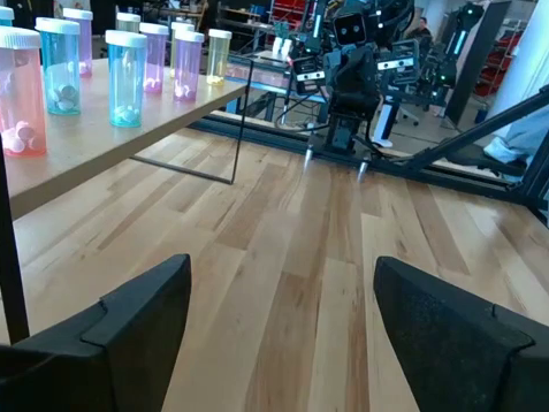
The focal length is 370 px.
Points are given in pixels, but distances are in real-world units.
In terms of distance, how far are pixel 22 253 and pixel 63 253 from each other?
3.6 centimetres

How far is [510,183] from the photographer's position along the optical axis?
2.425 feet

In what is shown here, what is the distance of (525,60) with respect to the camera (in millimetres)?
4338

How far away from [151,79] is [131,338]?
349 mm

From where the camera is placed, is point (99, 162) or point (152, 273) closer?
point (152, 273)

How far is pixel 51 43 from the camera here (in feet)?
0.781

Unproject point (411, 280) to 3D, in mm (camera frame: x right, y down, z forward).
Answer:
(32, 17, 88)

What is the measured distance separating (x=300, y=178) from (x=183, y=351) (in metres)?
0.395

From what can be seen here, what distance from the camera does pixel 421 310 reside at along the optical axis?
84 mm

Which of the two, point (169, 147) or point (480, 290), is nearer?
point (480, 290)

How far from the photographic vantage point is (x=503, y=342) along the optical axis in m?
0.062

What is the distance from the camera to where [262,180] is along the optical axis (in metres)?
0.591

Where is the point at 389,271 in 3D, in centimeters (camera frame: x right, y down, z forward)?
(3.0, 1.7, 9.9)

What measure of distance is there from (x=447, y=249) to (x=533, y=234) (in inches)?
8.10

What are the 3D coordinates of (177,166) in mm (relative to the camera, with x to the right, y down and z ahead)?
(-151, -62, 575)

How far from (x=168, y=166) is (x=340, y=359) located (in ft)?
1.273

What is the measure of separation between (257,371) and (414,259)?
26.8cm

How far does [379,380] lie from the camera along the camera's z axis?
29.3cm

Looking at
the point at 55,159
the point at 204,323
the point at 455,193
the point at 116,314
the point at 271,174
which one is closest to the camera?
the point at 116,314

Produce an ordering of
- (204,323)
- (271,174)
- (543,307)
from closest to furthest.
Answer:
(204,323)
(543,307)
(271,174)

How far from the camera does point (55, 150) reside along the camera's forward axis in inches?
8.07

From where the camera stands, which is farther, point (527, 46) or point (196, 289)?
point (527, 46)

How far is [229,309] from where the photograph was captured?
0.328 m
